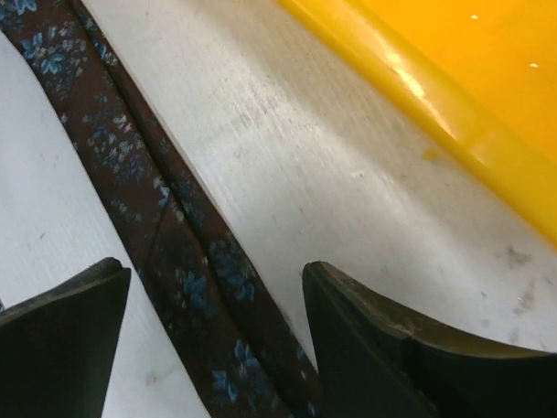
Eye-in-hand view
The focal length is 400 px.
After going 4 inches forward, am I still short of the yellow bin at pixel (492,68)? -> No
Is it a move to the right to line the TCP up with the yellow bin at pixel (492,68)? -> Yes
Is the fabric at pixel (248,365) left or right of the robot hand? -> I'd say right.
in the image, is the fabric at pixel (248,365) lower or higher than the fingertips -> In the image, the fabric at pixel (248,365) appears lower than the fingertips.
